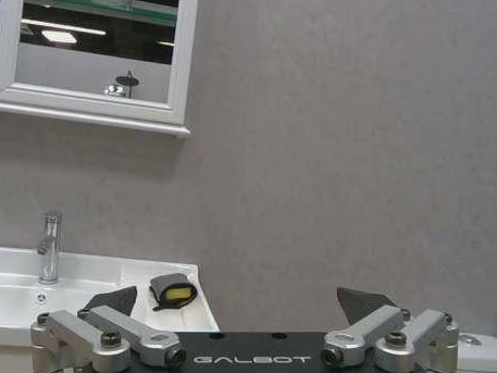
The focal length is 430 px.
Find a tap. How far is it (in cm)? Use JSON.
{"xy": [49, 246], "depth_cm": 112.0}
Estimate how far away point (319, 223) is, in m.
1.31
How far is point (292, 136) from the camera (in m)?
1.28
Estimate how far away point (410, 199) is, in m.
1.34
